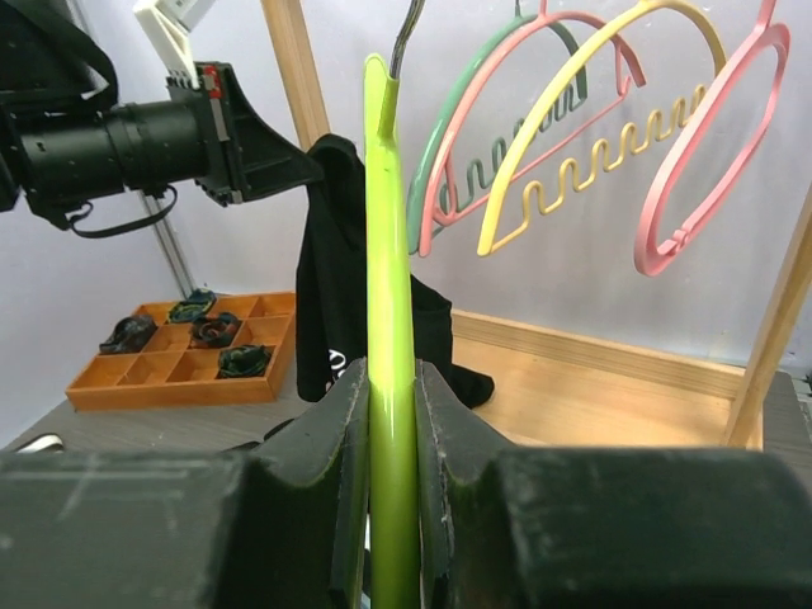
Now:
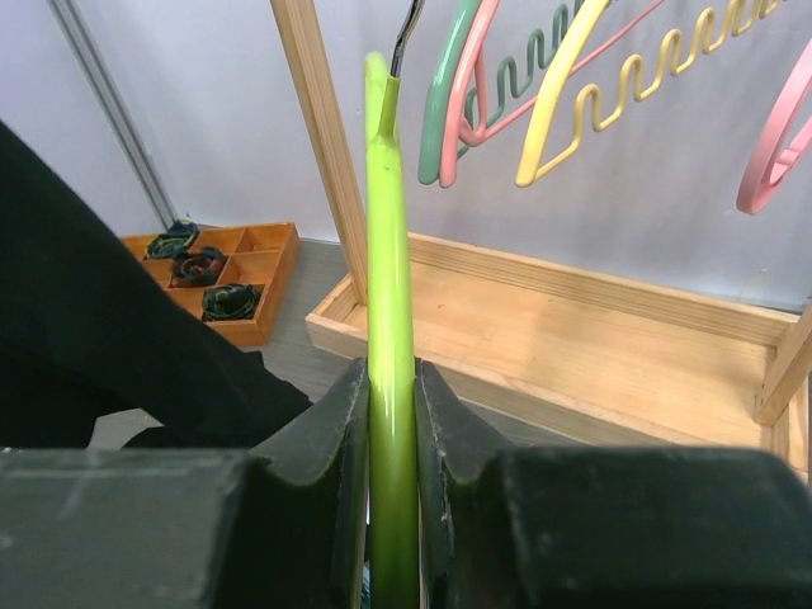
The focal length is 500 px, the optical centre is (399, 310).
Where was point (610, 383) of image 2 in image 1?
[589, 434]
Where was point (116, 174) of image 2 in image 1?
[144, 248]
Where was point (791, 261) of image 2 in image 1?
[747, 324]
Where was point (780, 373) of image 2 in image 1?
[734, 420]
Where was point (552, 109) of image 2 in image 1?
[502, 198]
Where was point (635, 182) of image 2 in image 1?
[603, 254]
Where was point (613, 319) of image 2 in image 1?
[591, 376]
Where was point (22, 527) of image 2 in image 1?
on the gripper
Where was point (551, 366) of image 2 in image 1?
[534, 418]
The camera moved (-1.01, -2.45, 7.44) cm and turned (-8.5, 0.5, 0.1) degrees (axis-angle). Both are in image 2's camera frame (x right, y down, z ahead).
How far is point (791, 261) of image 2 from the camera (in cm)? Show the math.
In image 1: (747, 324)
Lens distortion: small
Corrected for the turn = (747, 324) rotated by (8.5, -0.5, -0.1) degrees = (743, 249)
Parallax in x = 743 − 791 = -48 px
Pixels from centre = 743 − 399 = 344 px
Depth = (focal length × move right − pixels from centre × move ahead) / parallax = (500 × (-1.01) − 344 × 7.44) / (-48) = (-505 − 2559.36) / (-48) = -3064.36 / (-48) = 63.8 cm
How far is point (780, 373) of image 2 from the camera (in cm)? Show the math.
In image 1: (734, 420)
Lens distortion: small
Corrected for the turn = (734, 420) rotated by (8.5, -0.5, -0.1) degrees = (721, 343)
Parallax in x = 721 − 780 = -59 px
Pixels from centre = 721 − 399 = 322 px
Depth = (focal length × move right − pixels from centre × move ahead) / parallax = (500 × (-1.01) − 322 × 7.44) / (-59) = (-505 − 2395.68) / (-59) = -2900.68 / (-59) = 49.2 cm
